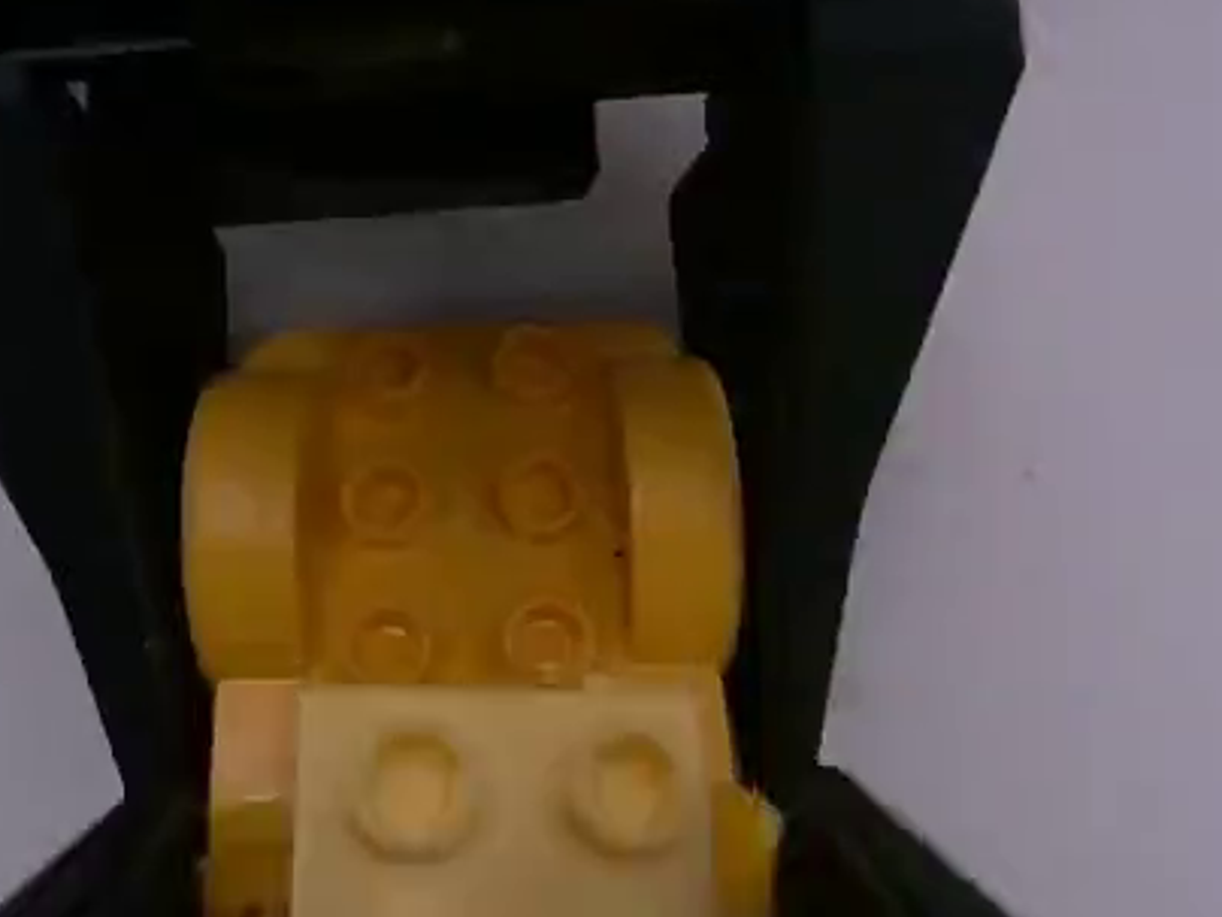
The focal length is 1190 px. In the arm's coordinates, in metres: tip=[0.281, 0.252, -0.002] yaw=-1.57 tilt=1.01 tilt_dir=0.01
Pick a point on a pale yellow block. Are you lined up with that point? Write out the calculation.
Pale yellow block: pixel (530, 891)
Going straight down, the gripper lands at: (499, 842)
Gap right in the image ≈ 0.003 m
Gap up in the image ≈ -0.005 m
Image right, in the arm's axes = (cos(yaw), sin(yaw)) = (cos(-1.57), sin(-1.57)) = (0.001, -1.000)
Image up, in the arm's axes = (-sin(yaw), cos(yaw)) = (1.000, 0.001)
Move = gap right × image right + gap up × image up = 0.003 × (0.001, -1.000) + (-0.005) × (1.000, 0.001) = (-0.005, -0.003) m
Target = tip + move = (0.281, 0.252) + (-0.005, -0.003) = (0.276, 0.249) m
Distance to move = √((-0.005)² + (-0.003)²) = 0.006 m
Lined up (within 0.02 m)? 0.006 < 0.02, so yes
